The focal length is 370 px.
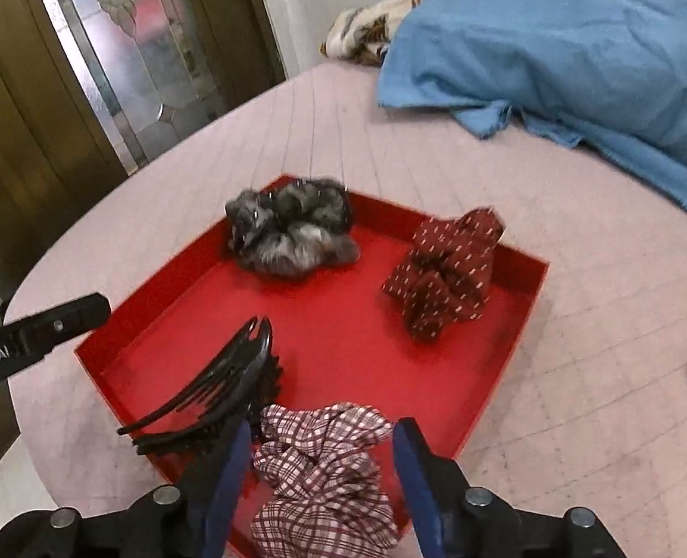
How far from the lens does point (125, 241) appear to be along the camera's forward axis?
0.38m

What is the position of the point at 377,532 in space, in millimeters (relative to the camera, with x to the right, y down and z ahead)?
(15, 95, 114)

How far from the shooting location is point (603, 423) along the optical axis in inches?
6.50

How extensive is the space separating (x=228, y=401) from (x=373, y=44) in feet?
2.16

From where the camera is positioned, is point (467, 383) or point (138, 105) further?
point (138, 105)

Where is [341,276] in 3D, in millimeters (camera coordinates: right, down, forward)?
(-1, -2, 266)

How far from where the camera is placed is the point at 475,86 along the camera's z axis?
44.3 centimetres

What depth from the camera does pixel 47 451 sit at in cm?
19.6

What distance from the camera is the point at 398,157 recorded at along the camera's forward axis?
39.4 cm

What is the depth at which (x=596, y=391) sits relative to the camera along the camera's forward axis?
180 mm

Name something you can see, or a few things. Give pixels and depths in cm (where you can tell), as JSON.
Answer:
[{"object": "blue cloth", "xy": [611, 37]}, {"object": "red plaid scrunchie", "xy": [321, 485], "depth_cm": 13.1}, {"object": "red tray", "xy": [183, 299], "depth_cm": 27.0}, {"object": "grey scrunchie", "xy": [290, 229], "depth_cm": 25.6}, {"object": "dark red dotted scrunchie", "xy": [445, 275], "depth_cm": 18.6}]

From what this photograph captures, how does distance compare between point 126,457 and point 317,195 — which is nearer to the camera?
point 126,457

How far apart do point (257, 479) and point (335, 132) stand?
42.6 cm

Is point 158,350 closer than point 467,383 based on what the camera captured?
No

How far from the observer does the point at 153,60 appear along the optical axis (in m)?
0.74

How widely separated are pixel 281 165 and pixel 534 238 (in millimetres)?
291

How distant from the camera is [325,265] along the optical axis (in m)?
0.27

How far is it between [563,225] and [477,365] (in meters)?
0.18
